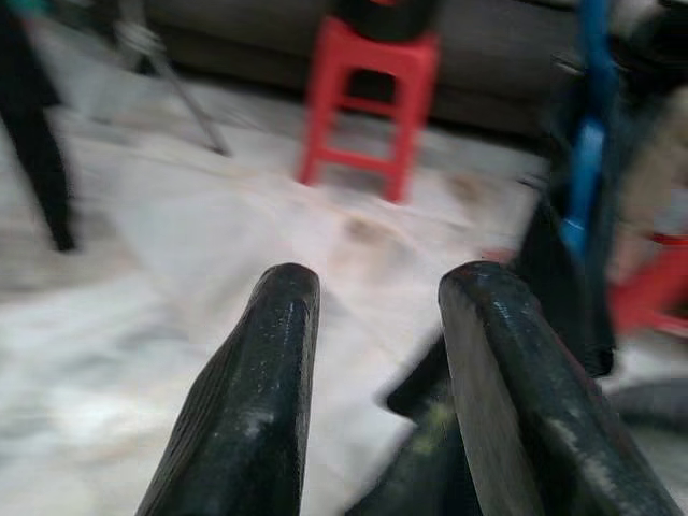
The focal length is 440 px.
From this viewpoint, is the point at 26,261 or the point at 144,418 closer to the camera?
the point at 144,418

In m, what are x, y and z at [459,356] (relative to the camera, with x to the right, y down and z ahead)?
(0.021, 0.020, 0.085)

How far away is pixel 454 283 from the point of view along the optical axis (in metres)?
0.092

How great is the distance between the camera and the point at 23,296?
899mm

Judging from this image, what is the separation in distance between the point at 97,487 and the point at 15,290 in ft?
1.484

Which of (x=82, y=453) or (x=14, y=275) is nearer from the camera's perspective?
(x=82, y=453)

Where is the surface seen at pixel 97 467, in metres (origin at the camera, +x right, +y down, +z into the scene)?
(-0.448, 0.370, 0.759)

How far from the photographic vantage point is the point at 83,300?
0.913m

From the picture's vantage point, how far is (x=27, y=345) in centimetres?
84.3

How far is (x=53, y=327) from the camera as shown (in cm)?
87.0

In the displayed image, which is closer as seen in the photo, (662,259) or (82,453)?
(82,453)

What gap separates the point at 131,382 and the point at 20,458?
204 millimetres

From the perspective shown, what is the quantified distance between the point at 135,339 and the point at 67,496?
28.5 centimetres

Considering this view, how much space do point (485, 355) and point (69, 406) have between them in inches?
37.22

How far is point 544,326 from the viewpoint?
0.071 metres

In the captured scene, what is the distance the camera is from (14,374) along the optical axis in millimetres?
813

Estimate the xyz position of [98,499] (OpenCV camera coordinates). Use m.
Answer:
(-0.432, 0.414, 0.736)

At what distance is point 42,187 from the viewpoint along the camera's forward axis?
86.8cm

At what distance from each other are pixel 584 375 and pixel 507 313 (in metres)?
0.015

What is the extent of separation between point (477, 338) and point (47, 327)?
3.358 ft

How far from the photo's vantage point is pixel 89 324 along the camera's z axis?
0.885 metres
